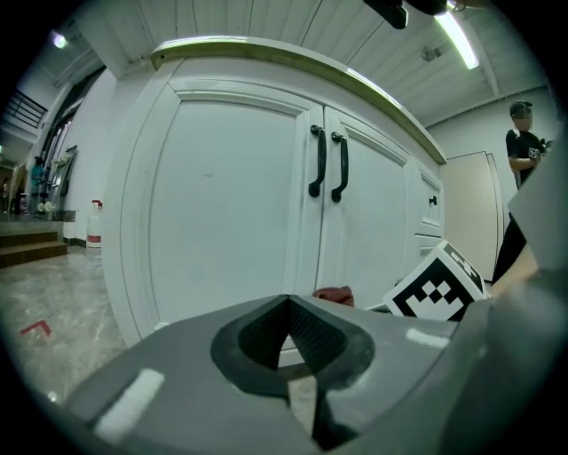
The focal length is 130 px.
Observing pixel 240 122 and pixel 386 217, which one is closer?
pixel 240 122

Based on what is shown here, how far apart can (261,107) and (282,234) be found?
0.201 meters

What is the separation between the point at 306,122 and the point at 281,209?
0.153 meters

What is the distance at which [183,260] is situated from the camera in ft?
0.473

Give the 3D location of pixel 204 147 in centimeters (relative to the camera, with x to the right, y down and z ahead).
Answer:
(-10.7, -10.7, 14.8)

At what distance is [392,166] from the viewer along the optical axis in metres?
0.244

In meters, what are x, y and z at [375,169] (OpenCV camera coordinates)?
(0.185, -0.119, 0.228)

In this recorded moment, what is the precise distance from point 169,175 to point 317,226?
0.705 feet

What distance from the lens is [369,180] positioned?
22.2cm

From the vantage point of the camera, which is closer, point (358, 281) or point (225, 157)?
point (225, 157)

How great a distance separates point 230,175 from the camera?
0.523ft

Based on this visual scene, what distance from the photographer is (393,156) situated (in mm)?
244

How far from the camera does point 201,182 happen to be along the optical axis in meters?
0.149

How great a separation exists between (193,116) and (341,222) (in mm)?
277

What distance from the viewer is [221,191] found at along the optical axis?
0.515 feet

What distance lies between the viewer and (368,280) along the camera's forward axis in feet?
0.743

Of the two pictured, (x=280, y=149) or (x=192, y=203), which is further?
(x=280, y=149)

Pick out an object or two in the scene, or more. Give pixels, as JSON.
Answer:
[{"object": "person", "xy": [524, 133]}, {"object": "spray bottle", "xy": [93, 234]}]
